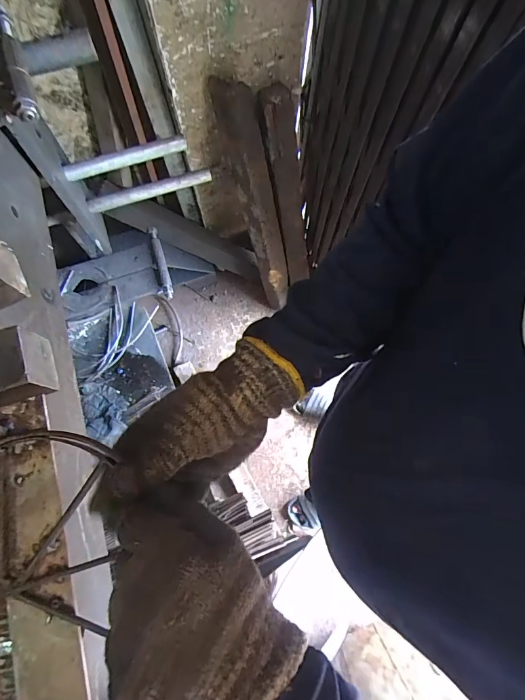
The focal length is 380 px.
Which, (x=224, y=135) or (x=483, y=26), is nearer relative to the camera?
(x=483, y=26)

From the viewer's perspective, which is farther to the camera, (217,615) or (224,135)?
(224,135)

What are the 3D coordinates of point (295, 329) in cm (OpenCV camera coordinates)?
(2.7, -1.6, 30.7)

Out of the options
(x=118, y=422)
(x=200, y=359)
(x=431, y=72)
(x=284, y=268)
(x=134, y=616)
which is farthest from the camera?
(x=200, y=359)

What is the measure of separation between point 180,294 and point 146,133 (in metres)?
0.562

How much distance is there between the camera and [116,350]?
897mm

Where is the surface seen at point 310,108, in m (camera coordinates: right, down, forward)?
(0.121, -0.610, 0.955)

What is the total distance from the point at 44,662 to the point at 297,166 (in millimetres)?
1015

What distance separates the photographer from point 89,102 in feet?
2.844

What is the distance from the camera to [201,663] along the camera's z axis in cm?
21.4

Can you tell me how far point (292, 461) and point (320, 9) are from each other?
3.837 feet

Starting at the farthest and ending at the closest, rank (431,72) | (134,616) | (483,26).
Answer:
(431,72), (483,26), (134,616)

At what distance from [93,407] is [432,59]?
89.4 cm

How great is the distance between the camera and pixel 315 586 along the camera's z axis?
124.1cm

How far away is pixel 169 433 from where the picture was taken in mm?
282

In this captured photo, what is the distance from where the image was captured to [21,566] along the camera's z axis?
0.950 feet

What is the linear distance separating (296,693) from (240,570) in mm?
74

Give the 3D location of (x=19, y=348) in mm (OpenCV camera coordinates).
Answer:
(-191, -1, 296)

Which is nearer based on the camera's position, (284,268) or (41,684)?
(41,684)

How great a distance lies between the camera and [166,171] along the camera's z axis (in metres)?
1.001

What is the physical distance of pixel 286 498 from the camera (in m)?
1.218

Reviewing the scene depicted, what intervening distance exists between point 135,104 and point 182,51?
0.177 metres

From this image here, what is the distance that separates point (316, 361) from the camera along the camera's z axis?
1.035ft
